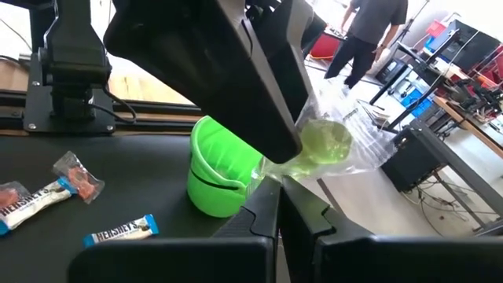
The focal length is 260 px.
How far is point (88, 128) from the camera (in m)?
0.44
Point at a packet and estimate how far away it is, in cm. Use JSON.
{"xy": [68, 168], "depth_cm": 37.4}
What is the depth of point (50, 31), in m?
0.34
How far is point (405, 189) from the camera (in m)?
2.67
